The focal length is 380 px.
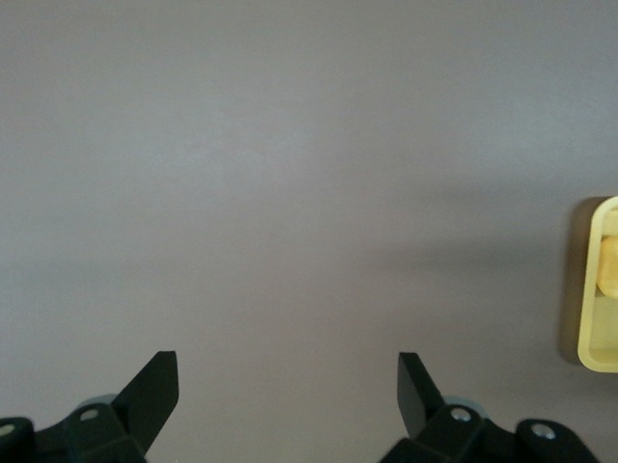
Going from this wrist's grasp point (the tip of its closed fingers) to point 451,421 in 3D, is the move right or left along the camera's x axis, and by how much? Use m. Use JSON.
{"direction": "right", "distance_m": 0.049}

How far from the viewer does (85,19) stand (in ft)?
1.88

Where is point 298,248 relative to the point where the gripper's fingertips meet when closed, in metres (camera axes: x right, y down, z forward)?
(-0.010, -0.042, 0.431)

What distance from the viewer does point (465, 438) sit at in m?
0.09

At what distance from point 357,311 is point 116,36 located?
570 millimetres

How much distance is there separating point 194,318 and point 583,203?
62.9 centimetres

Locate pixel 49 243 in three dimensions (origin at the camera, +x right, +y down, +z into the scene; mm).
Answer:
(-457, 14, 646)

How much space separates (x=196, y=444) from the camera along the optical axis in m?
0.68

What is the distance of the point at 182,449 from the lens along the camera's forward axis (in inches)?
26.88

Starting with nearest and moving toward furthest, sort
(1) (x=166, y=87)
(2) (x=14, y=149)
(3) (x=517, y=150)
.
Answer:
(3) (x=517, y=150), (1) (x=166, y=87), (2) (x=14, y=149)

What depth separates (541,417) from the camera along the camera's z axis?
1.944 feet

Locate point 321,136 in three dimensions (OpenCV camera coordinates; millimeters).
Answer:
(14, -149, 563)

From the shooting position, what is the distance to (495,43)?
0.51m

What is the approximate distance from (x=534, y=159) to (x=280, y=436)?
0.61 metres

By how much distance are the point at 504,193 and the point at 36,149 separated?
750 millimetres

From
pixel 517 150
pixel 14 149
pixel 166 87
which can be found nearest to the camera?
pixel 517 150

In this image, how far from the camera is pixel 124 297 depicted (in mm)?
647

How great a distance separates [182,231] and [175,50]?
11.04 inches

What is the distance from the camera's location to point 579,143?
1.711 ft

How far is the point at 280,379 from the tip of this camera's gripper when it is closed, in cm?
50.8

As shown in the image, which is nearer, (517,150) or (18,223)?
(517,150)

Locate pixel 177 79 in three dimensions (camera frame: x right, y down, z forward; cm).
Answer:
(-20.7, -24.1, 57.3)

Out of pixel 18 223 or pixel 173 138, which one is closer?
pixel 173 138

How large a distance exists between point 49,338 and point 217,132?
492 mm

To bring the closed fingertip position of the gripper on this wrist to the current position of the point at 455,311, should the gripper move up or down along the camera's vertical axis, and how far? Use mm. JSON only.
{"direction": "down", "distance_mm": 56}

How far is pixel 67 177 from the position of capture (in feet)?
2.04

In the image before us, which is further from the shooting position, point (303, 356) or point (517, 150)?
point (303, 356)
